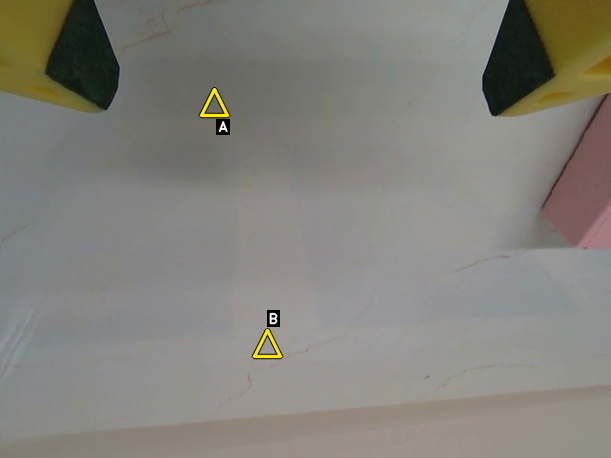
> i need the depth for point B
It's about 327 mm away.
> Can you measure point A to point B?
Best guess: 212 mm.
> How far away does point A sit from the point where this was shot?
The depth is 195 mm.
